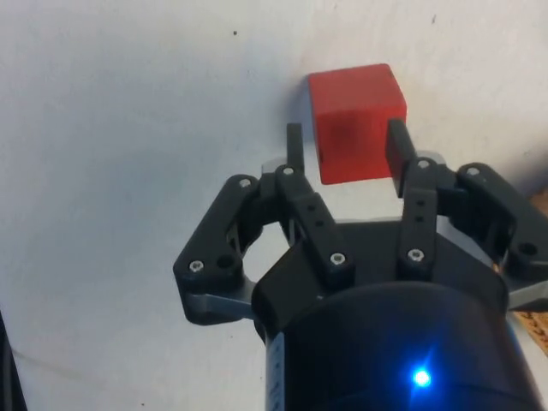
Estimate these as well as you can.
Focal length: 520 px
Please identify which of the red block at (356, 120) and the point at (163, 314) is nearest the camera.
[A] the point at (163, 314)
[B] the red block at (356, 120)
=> [B] the red block at (356, 120)
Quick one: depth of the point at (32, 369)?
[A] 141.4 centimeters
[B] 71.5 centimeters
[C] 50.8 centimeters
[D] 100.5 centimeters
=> [C] 50.8 centimeters
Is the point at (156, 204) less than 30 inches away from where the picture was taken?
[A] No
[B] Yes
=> [B] Yes
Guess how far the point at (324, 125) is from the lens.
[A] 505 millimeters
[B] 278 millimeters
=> [B] 278 millimeters
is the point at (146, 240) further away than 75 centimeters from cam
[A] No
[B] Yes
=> [A] No
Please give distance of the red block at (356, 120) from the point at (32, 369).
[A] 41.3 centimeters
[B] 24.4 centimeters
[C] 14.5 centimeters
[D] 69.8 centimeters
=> [A] 41.3 centimeters
